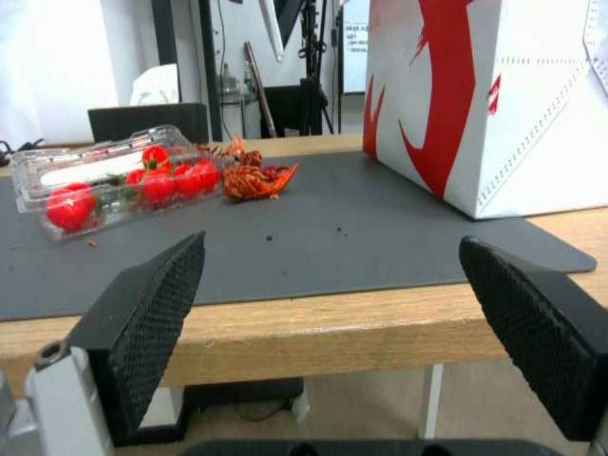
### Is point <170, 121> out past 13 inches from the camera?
yes

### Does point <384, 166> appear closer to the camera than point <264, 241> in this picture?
no

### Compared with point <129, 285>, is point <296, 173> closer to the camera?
no

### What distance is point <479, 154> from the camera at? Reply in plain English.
Looking through the camera, point <479, 154> is about 10.0 inches away.

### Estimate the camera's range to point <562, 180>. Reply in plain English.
The distance between the lens and point <562, 180> is 10.6 inches.

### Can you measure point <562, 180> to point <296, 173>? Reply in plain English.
distance from point <562, 180> to point <296, 173> is roughly 11.9 inches

